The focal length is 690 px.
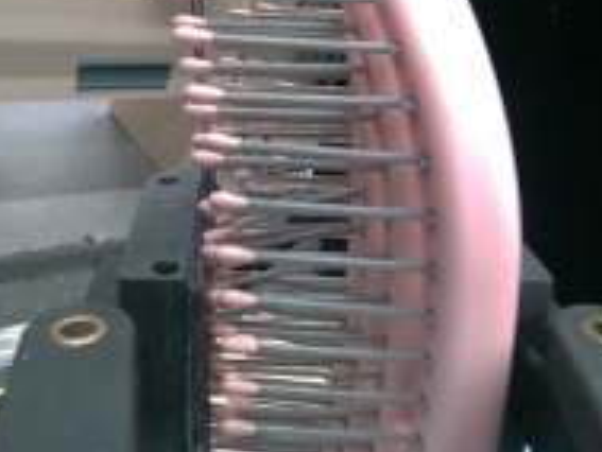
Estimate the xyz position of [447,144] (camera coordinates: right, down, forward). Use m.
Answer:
(0.015, -0.009, 0.076)

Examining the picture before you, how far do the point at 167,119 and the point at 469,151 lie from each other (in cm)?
179.4

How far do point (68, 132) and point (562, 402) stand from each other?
2.007m

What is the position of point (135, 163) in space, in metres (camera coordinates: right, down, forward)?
(-0.464, -0.174, 1.889)

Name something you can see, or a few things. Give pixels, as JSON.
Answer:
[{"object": "hairbrush", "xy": [383, 195]}]

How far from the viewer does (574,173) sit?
1.378 metres

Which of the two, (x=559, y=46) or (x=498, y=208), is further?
(x=559, y=46)

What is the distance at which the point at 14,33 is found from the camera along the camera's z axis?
1244 mm

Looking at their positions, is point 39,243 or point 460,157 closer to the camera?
point 460,157

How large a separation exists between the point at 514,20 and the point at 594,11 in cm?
15.1

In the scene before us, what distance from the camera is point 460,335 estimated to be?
7.7cm

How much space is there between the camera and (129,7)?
1345mm

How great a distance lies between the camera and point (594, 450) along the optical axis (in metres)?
0.067

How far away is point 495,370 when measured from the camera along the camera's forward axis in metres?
0.078

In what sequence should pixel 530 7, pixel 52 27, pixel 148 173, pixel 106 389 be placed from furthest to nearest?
pixel 148 173
pixel 530 7
pixel 52 27
pixel 106 389

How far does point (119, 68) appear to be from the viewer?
142.1 cm

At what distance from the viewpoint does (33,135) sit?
186.5 cm
